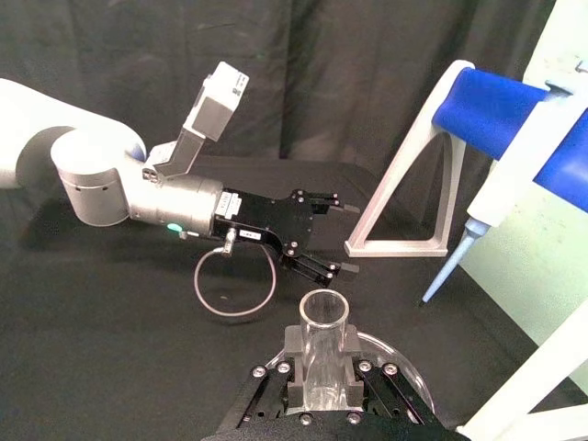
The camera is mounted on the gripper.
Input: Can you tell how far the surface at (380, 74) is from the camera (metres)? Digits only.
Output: 0.754
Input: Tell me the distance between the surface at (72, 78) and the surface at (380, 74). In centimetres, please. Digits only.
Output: 59.7
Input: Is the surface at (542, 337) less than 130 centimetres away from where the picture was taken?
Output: yes
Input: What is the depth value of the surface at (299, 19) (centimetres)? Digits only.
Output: 68.0
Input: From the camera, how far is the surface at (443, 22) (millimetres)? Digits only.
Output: 709
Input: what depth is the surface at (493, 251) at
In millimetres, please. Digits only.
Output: 851
